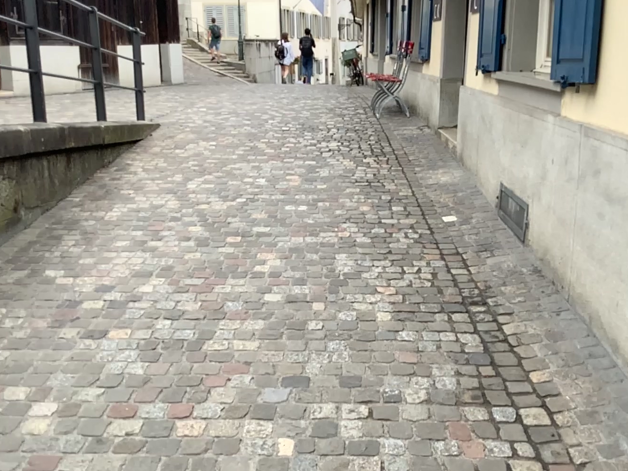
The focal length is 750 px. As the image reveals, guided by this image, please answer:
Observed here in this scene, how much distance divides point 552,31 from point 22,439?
273 cm

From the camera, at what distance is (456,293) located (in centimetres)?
375

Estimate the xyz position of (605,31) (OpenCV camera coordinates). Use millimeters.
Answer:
(1136, -798, 2848)

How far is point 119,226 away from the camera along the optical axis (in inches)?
190

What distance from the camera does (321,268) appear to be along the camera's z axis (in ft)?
13.5

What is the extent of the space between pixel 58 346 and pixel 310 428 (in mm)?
1237

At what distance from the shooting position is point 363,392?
9.26ft

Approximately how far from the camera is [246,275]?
402 centimetres

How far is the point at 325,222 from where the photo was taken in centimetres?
498

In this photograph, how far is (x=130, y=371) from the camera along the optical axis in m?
2.98

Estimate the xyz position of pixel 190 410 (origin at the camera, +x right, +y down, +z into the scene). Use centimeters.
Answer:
(-44, 63, 271)

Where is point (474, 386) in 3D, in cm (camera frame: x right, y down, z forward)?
(62, 58, 286)

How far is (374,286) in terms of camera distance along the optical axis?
387 centimetres

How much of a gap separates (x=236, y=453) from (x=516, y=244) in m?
2.43

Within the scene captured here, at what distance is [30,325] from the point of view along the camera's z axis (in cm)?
340

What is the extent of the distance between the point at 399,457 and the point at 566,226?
1.44 m
